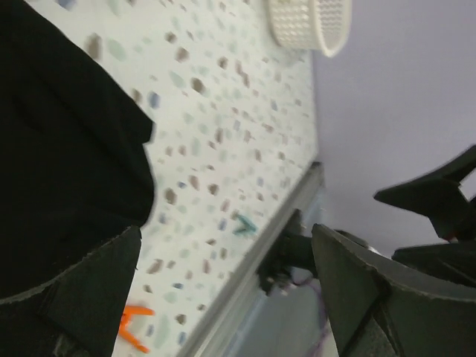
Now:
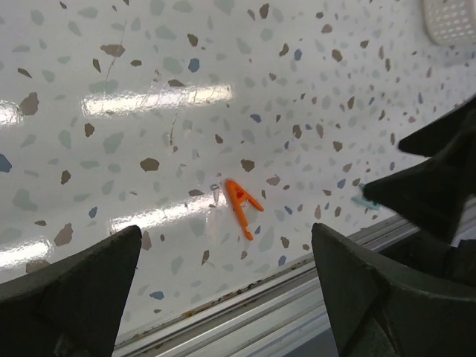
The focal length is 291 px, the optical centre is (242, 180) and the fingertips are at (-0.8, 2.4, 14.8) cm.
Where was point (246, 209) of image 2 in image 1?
[131, 324]
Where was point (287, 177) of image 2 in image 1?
[170, 252]
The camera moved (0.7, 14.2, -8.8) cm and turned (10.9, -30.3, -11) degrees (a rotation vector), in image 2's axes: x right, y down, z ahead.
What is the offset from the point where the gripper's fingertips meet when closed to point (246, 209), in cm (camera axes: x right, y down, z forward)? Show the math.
In image 1: (131, 324)
Lens distortion: small
Corrected for the turn = (131, 324) rotated by (-10.9, 30.3, 11) degrees = (255, 375)
Parallax in y = 375 - 209 = 166 px
Pixels from centre = 375 - 180 = 195 px
Depth = (focal length * move down - pixels from centre * move ahead) / parallax = (291 * 14.2 - 195 * (-8.8)) / 166 = (4132.2 - (-1716)) / 166 = 5848.2 / 166 = 35.2 cm
Right of the camera = (x - centre x) * depth / focal length = (246 - 242) * 35.2 / 291 = 0.5 cm
Down from the camera = (y - centre y) * depth / focal length = (209 - 180) * 35.2 / 291 = 3.5 cm
From the fingertips = (right, down, depth) - fingertips = (0.5, 3.5, 35.2) - (-0.8, 2.4, 14.8) = (1.3, 1.1, 20.4) cm
If I closed now, would that point be between the fingertips? no
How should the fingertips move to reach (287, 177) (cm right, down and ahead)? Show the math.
In image 1: (170, 252)
Lens distortion: small
Corrected for the turn = (170, 252) rotated by (-10.9, 30.3, 11) degrees = (308, 314)
Parallax in y = 314 - 177 = 137 px
Pixels from centre = 314 - 180 = 134 px
Depth = (focal length * move down - pixels from centre * move ahead) / parallax = (291 * 14.2 - 134 * (-8.8)) / 137 = (4132.2 - (-1179.2)) / 137 = 5311.4 / 137 = 38.8 cm
Right of the camera = (x - centre x) * depth / focal length = (287 - 242) * 38.8 / 291 = 6.0 cm
Down from the camera = (y - centre y) * depth / focal length = (177 - 180) * 38.8 / 291 = -0.4 cm
From the fingertips = (right, down, depth) - fingertips = (6.0, -0.4, 38.8) - (-0.8, 2.4, 14.8) = (6.8, -2.8, 24.0) cm
If I closed now, would that point be between the fingertips? no
